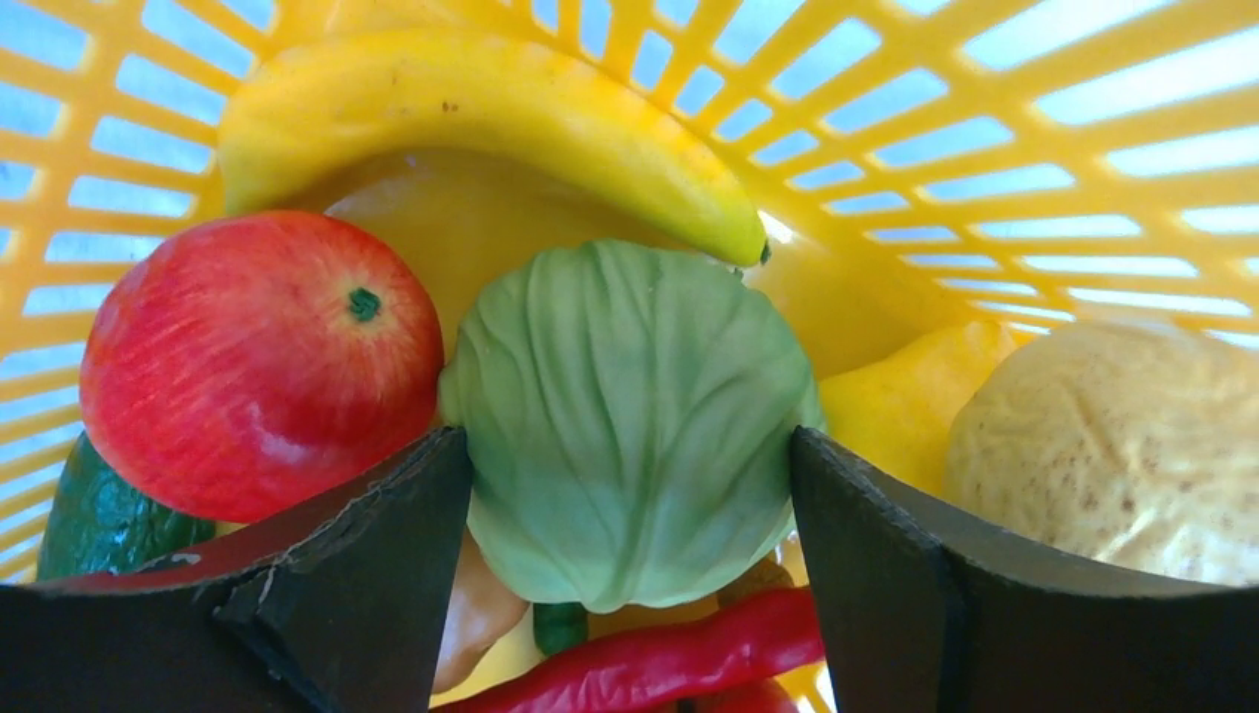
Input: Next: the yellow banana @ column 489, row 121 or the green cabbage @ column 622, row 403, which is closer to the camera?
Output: The green cabbage
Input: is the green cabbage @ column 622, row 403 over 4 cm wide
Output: Yep
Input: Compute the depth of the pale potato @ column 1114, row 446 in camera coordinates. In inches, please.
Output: 4.4 in
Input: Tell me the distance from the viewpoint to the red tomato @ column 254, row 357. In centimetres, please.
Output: 12.8 cm
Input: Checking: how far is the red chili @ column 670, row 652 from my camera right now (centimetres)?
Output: 19.7 cm
